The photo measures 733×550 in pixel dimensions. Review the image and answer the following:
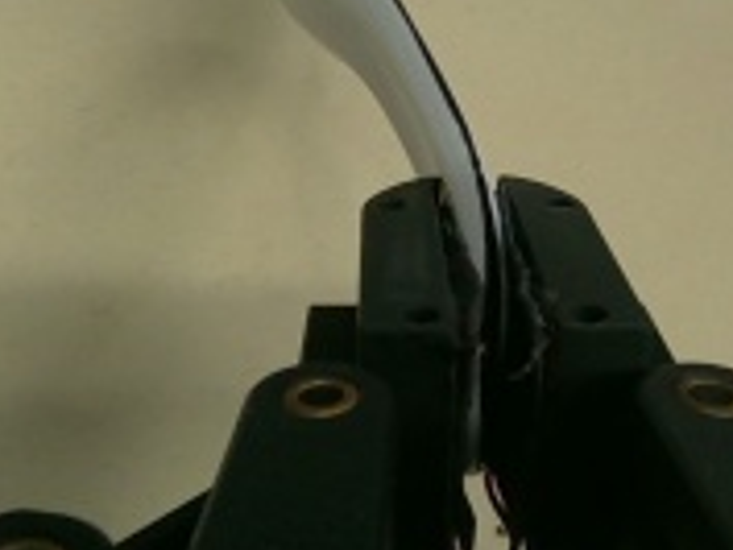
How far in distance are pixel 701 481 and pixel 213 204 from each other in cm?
12.2

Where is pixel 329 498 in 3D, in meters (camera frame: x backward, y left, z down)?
(-0.062, 0.003, 0.015)

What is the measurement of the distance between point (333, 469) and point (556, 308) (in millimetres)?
28

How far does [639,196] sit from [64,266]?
14.4 cm

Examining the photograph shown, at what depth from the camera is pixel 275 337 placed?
6.41 inches

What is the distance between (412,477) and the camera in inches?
3.18

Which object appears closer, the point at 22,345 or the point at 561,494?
the point at 561,494

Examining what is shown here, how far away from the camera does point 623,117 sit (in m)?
0.24

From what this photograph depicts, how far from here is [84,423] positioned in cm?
14.1

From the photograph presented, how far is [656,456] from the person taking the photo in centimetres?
7.0

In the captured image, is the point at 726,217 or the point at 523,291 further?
the point at 726,217

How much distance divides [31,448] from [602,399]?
9.1 centimetres

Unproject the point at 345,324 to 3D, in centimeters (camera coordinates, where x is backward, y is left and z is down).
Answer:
(-9.1, 0.2, 0.5)

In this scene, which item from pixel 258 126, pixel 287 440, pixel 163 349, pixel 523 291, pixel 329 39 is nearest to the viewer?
pixel 287 440

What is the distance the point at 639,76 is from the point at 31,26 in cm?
16.5

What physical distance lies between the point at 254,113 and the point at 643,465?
0.13 meters

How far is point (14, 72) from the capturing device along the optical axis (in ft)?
0.54

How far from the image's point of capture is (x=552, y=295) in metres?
0.08

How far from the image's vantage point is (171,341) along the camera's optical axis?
0.504 ft

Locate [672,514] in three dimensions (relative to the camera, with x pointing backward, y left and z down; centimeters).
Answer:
(-6.7, -2.3, 1.8)

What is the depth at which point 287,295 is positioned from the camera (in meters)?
0.17

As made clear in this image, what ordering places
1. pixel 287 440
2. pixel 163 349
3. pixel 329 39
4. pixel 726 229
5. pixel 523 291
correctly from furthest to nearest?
pixel 726 229
pixel 163 349
pixel 329 39
pixel 523 291
pixel 287 440

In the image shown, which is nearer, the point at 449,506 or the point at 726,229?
the point at 449,506
